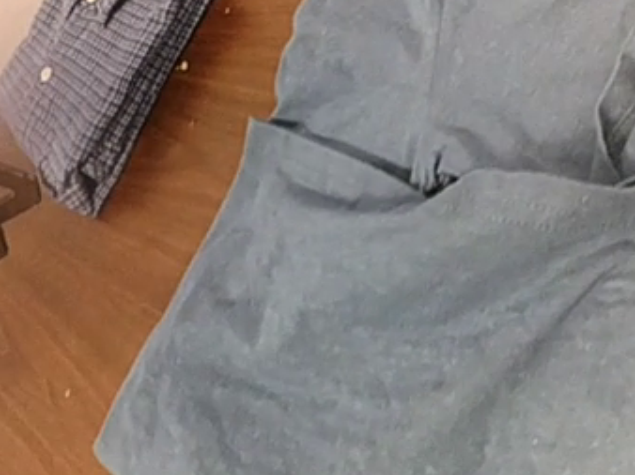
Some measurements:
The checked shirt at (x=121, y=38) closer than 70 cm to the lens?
Yes.
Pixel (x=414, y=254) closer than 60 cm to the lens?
Yes.
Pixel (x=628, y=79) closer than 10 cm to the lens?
No.
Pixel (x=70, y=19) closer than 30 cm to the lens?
No.
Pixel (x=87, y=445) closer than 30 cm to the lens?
No.
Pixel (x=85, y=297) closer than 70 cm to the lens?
Yes.
